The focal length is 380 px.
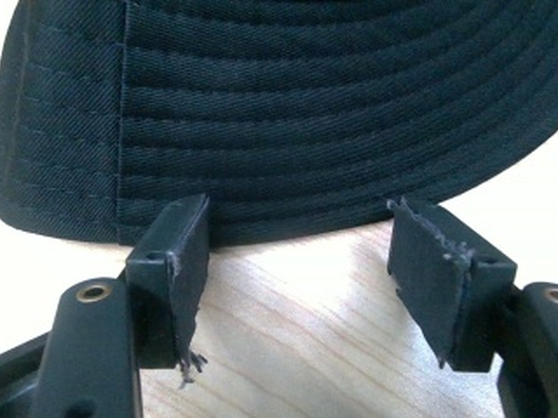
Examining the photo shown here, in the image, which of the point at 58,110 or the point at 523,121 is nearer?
the point at 58,110

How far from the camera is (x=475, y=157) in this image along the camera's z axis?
129 mm

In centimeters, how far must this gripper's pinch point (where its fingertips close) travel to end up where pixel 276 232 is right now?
0.7

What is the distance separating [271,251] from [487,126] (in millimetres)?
86

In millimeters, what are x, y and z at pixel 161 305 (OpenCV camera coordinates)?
(-21, 18, 68)

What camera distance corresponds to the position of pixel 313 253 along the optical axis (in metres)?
0.12

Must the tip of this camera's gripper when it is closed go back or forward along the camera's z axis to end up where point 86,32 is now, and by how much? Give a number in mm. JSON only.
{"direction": "back", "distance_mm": 18}

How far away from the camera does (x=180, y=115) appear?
10.5 centimetres

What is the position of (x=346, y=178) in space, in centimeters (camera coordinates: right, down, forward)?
(2.1, -1.0, 12.1)

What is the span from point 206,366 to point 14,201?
0.255 ft

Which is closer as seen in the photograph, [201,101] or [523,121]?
[201,101]

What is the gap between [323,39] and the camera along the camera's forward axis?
10.8cm

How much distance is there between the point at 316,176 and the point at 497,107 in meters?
0.07

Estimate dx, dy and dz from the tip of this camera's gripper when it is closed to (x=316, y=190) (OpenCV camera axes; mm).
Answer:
(8, -12, 8)

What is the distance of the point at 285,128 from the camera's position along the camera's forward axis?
0.369ft

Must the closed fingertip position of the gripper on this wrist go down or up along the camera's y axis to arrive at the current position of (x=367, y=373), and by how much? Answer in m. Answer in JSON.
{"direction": "down", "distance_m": 0.036}

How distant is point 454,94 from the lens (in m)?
0.13

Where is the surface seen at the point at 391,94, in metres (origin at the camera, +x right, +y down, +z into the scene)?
(0.035, -0.036, 0.120)

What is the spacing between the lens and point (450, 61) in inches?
4.98

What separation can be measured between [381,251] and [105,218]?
8.2cm

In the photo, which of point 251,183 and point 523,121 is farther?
point 523,121

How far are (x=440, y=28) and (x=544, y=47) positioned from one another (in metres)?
0.05

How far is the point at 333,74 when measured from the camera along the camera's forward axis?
11.2 cm

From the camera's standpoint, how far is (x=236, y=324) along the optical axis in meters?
0.10

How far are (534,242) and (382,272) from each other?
4.8 centimetres
